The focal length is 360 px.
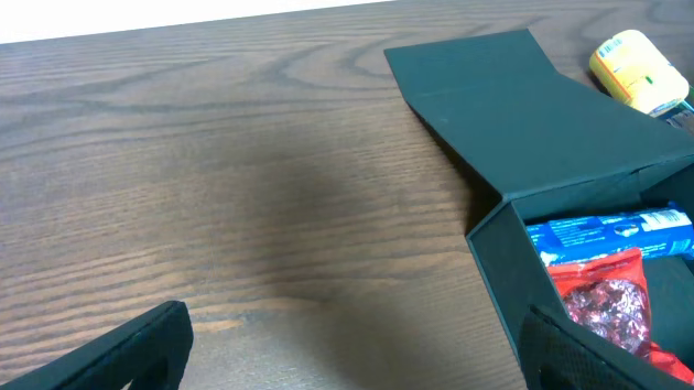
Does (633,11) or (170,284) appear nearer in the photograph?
(170,284)

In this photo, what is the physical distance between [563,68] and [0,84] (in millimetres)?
627

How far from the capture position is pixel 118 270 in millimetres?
293

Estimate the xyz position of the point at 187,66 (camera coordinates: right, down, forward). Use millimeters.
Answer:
(-175, -141, 394)

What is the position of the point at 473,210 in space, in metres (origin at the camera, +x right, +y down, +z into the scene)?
(0.121, 0.015, 0.341)

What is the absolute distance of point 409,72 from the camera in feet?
1.355

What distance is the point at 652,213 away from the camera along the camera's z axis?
1.003 feet

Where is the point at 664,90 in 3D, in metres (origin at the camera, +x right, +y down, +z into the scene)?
(0.331, -0.109, 0.364)

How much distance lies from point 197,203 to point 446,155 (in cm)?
24.6

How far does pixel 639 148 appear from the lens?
293 millimetres

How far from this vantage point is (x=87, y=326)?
273 millimetres

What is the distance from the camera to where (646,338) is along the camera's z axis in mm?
267

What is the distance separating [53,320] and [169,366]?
0.266 meters

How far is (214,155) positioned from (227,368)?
190 mm

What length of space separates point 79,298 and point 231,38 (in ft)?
1.011

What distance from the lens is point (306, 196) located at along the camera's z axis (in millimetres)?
335

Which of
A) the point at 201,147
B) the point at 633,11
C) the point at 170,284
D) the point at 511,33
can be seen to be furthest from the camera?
the point at 633,11

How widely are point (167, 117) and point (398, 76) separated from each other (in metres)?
0.251

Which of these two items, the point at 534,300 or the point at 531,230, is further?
the point at 531,230

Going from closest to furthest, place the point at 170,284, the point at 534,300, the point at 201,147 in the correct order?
the point at 534,300 → the point at 170,284 → the point at 201,147

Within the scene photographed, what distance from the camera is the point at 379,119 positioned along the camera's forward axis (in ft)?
1.249

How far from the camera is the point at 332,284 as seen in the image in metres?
0.300

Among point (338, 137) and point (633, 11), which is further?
point (633, 11)
